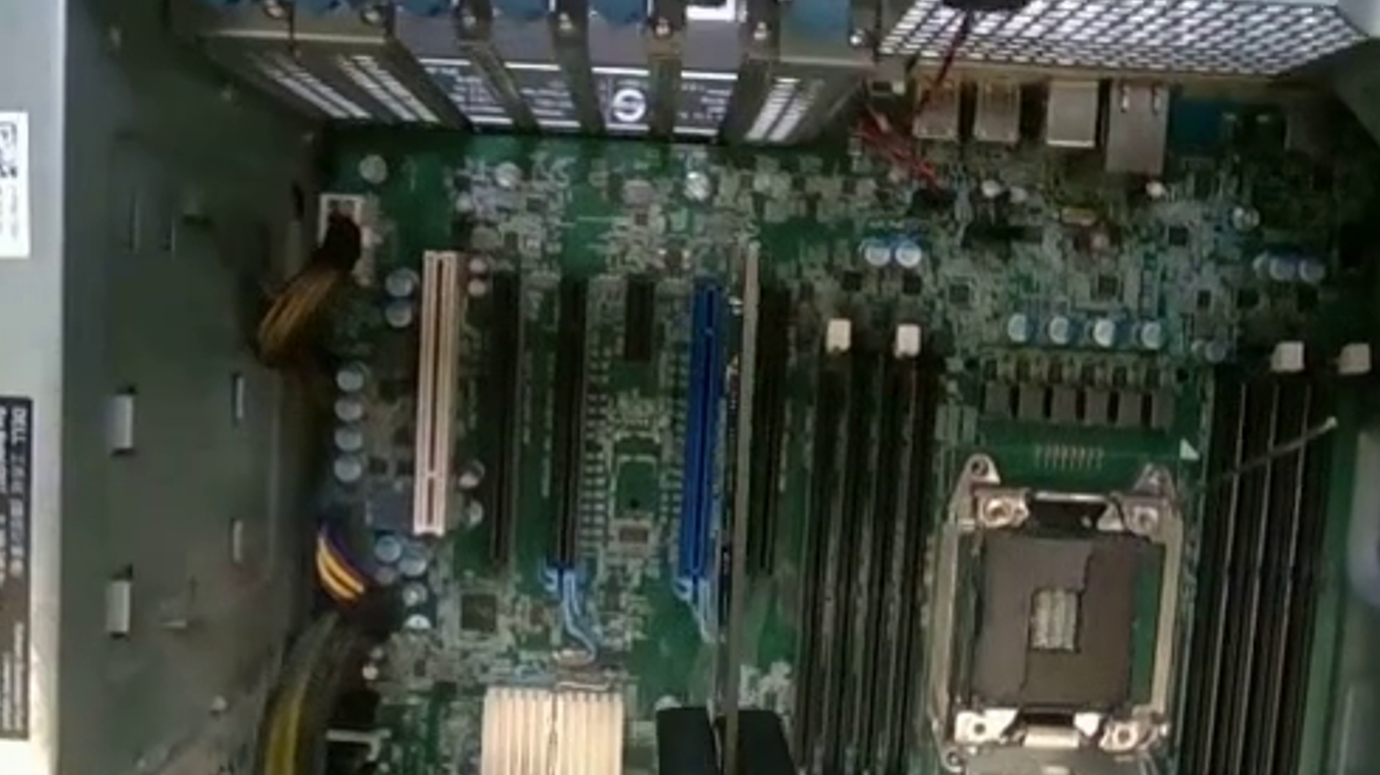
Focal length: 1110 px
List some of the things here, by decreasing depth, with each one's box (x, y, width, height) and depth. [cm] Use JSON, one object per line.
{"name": "metal CPU socket", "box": [929, 457, 254, 295], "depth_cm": 35.0}
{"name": "black yellow cable bundle", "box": [256, 217, 107, 149], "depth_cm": 27.9}

